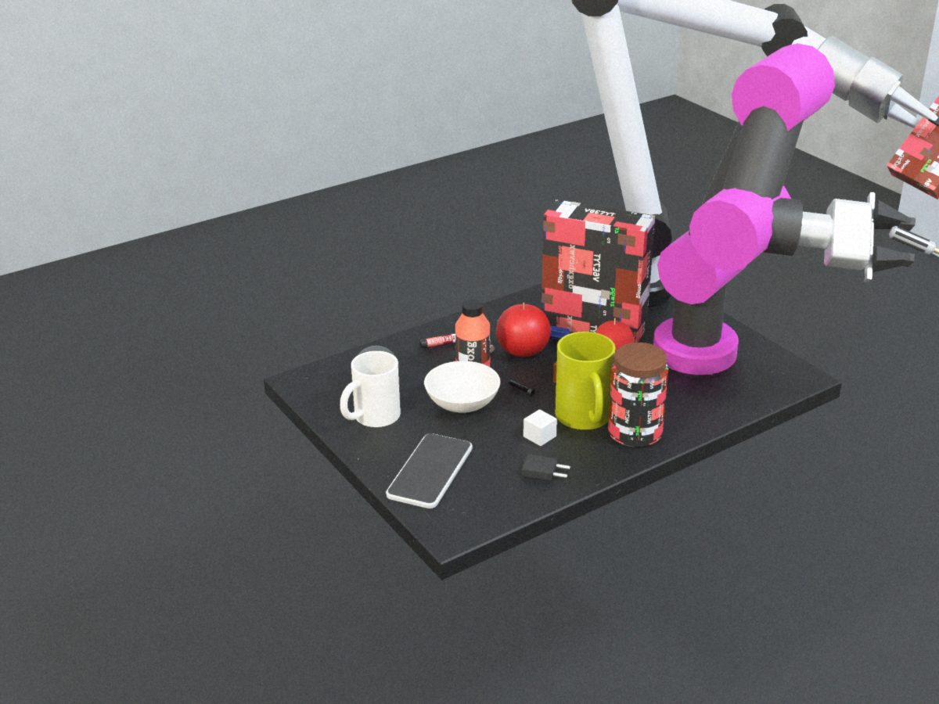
Prompt: In this picture, how far from the camera is the bottle at pixel (473,334)?
A. 182 centimetres
B. 101 centimetres
Response: A.

Prompt: Find the distance between the block at pixel (540,427) and the camera.
A. 48 centimetres
B. 91 centimetres
C. 171 centimetres
D. 26 centimetres
Response: C.

Prompt: Give the 3D distance separating the point at (513,289) and the jar at pixel (638,394).
A. 110 centimetres
B. 551 centimetres
C. 322 centimetres
D. 188 centimetres
Response: D.

Prompt: What depth would a depth sensor at the camera report for the plug at pixel (541,467)?
A. 166 centimetres
B. 36 centimetres
C. 60 centimetres
D. 99 centimetres
Response: A.

Prompt: How long would a straight line from the bottle at pixel (473,334) to the plug at pixel (541,467) be?
A. 26 centimetres
B. 44 centimetres
Response: A.

